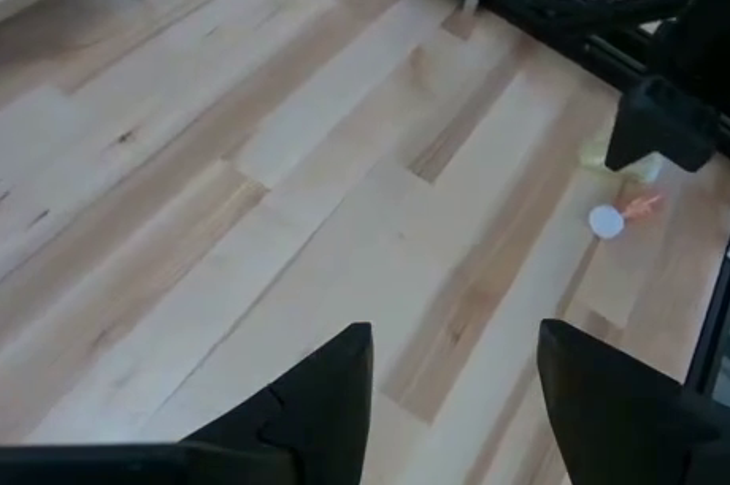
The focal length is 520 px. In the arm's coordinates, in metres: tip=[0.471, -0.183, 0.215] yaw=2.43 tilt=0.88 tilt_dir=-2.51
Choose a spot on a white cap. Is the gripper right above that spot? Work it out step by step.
White cap: at (605, 219)
Going straight down, the gripper lands at: (330, 462)
Error right in the picture ≈ 0.207 m
Error up in the picture ≈ 0.189 m
Picture right, in the arm's axes = (cos(yaw), sin(yaw)) = (cos(2.43), sin(2.43)) = (-0.757, 0.653)
Picture up, in the arm's axes = (-sin(yaw), cos(yaw)) = (-0.653, -0.757)
Move = error right * picture right + error up * picture up = 0.207 * (-0.757, 0.653) + 0.189 * (-0.653, -0.757) = (-0.280, -0.008) m
Goal = tip + move = (0.471, -0.183) + (-0.280, -0.008) = (0.191, -0.191) m
Distance to move = sqrt((-0.280)^2 + (-0.008)^2) = 0.280 m
Lined up (within 0.02 m)? 0.280 >= 0.02, so no
